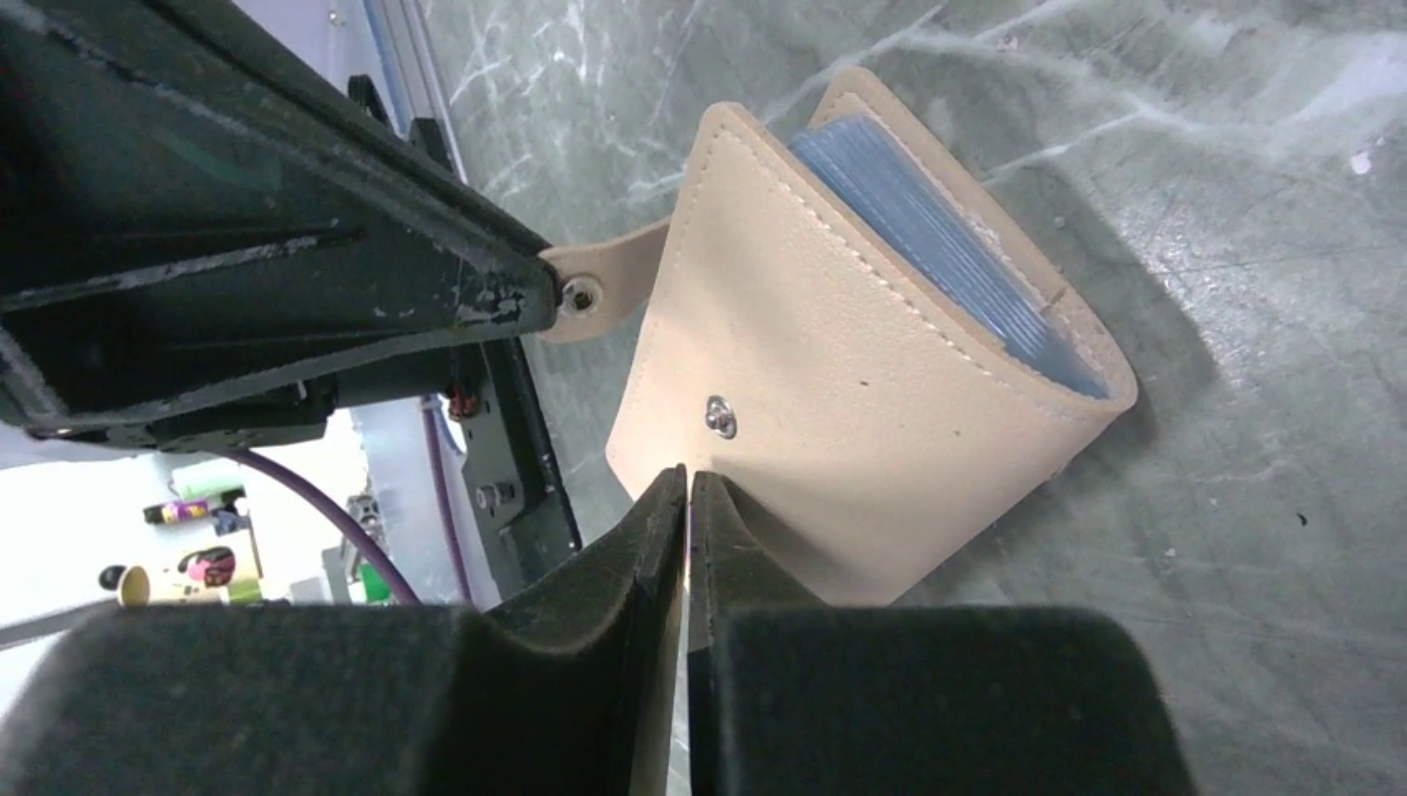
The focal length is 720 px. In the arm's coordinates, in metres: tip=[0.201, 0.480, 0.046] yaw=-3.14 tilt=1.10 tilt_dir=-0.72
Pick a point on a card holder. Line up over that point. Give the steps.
Card holder: pixel (823, 385)
Where the gripper would land: (801, 459)
Gap right in the picture ≈ 0.037 m
Gap up in the picture ≈ 0.028 m
Picture right, in the arm's axes = (cos(yaw), sin(yaw)) = (cos(-3.14), sin(-3.14)) = (-1.000, -0.002)
Picture up, in the arm's axes = (-sin(yaw), cos(yaw)) = (0.002, -1.000)
Move = gap right × picture right + gap up × picture up = 0.037 × (-1.000, -0.002) + 0.028 × (0.002, -1.000) = (-0.037, -0.028) m
Goal = tip + move = (0.201, 0.480) + (-0.037, -0.028) = (0.164, 0.452) m
Distance to move = √((-0.037)² + (-0.028)²) = 0.046 m
Lined up already (within 0.02 m)? 0.046 ≥ 0.02, so no
